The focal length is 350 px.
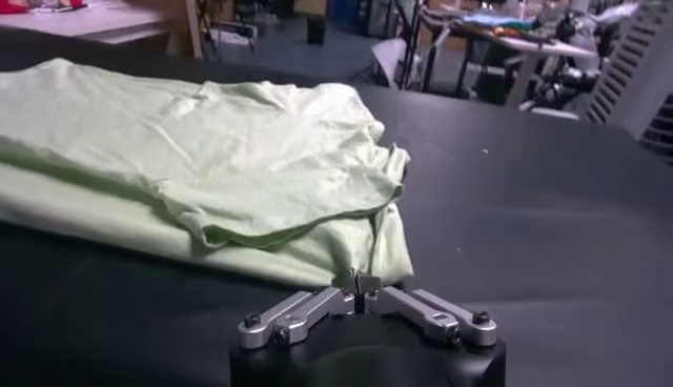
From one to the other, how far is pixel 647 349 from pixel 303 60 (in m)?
4.32

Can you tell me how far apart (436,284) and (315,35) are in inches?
208.46

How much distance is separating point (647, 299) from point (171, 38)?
1407 millimetres

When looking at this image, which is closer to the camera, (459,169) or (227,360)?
(227,360)

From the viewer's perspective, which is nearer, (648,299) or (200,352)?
(200,352)

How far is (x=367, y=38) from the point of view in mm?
5767

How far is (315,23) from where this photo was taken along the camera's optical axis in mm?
4894

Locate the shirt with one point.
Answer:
(210, 147)

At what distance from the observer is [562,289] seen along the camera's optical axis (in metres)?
0.26

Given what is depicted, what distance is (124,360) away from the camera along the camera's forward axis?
0.19m

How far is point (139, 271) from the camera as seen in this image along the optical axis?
23.7 centimetres

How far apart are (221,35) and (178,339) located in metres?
5.04

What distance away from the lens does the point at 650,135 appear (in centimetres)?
94.2

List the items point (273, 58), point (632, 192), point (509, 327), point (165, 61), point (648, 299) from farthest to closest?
point (273, 58) → point (165, 61) → point (632, 192) → point (648, 299) → point (509, 327)

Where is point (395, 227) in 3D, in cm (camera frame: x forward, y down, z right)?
(26.3, 2.1, 4.4)

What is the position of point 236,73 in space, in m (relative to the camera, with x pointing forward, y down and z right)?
(0.611, -0.224, -0.181)

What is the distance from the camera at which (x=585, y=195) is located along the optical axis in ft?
1.26

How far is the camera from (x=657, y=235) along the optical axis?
0.34 meters
